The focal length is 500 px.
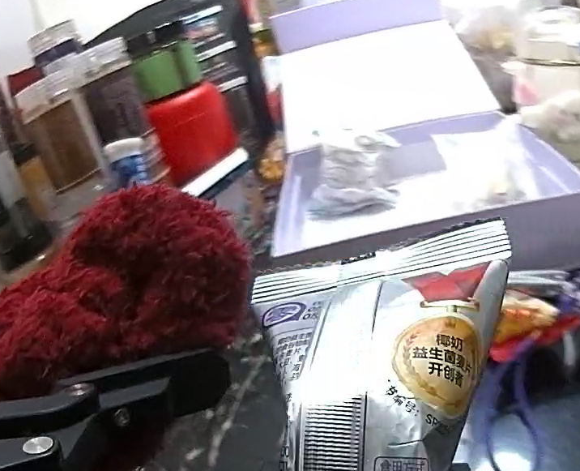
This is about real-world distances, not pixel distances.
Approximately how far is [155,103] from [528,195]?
0.373m

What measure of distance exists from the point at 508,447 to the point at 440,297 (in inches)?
6.11

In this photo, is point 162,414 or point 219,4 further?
point 219,4

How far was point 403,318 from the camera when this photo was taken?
9.5cm

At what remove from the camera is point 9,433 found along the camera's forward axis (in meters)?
0.096

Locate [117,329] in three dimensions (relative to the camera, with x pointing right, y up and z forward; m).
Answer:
(-0.050, -0.025, 0.135)

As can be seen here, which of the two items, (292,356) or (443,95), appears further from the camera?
(443,95)

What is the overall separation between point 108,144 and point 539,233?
14.89 inches

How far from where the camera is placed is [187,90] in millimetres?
506

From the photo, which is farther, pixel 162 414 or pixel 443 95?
pixel 443 95

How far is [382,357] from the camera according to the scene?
0.088 m

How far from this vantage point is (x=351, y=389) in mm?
85

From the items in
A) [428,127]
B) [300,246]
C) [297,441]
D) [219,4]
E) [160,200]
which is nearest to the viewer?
[297,441]

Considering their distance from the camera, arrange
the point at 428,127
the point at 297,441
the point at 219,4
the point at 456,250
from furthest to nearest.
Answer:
1. the point at 219,4
2. the point at 428,127
3. the point at 456,250
4. the point at 297,441

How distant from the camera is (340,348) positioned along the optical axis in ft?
0.313

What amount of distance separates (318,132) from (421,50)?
203 mm

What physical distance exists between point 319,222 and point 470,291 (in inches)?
14.89

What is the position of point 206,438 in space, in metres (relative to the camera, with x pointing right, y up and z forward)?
(-0.052, -0.117, 0.276)

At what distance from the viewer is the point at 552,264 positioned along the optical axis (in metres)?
0.306

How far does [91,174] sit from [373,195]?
0.257 m

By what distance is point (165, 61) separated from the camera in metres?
0.483

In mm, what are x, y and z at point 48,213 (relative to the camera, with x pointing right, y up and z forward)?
(-228, 30, 433)

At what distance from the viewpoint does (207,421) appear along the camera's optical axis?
0.945 ft
